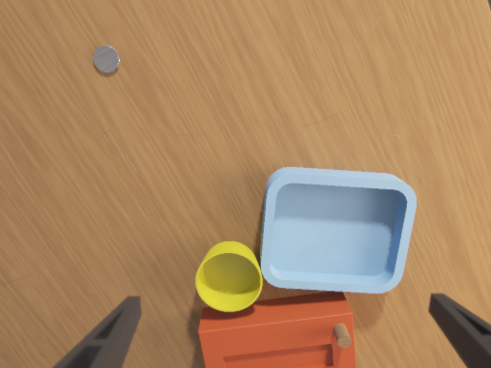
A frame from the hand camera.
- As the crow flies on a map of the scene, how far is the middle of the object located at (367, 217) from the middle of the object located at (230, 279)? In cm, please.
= 9.6
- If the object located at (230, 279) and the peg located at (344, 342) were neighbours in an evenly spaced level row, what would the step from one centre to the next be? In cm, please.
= 10.0
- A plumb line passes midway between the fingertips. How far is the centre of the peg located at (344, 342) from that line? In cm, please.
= 14.8
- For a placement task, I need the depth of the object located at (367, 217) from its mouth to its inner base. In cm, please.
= 1.8
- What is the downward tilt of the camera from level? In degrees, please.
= 76
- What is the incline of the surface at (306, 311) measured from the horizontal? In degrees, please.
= 90
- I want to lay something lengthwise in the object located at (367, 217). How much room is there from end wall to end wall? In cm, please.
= 10.4
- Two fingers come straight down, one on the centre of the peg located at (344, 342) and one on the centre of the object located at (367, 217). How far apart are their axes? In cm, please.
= 7.7
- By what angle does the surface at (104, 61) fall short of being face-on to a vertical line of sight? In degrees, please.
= 0
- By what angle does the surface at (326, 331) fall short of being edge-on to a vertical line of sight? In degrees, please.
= 90
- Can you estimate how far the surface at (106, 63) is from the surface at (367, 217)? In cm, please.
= 24.3
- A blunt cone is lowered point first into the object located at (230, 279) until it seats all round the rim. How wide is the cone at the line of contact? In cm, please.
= 5.2
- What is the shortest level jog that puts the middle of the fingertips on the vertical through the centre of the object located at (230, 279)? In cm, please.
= 9.7
